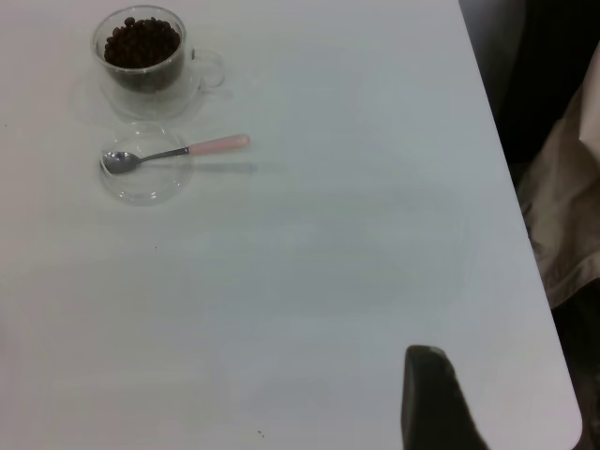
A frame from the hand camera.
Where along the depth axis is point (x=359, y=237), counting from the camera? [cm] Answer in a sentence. The range from the camera to point (x=359, y=237) is 52.3 centimetres.
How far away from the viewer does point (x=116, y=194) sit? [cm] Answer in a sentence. From the viewpoint of this photo, point (x=116, y=194) is 53.8 centimetres away.
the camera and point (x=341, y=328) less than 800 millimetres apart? yes
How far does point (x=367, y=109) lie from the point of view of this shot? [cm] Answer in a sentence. From where the picture was taken, point (x=367, y=109) is about 59.5 centimetres away.
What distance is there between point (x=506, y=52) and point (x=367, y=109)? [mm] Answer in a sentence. The Euclidean distance from point (x=506, y=52) to point (x=367, y=109) measures 501 millimetres.
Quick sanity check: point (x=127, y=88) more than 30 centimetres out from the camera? yes
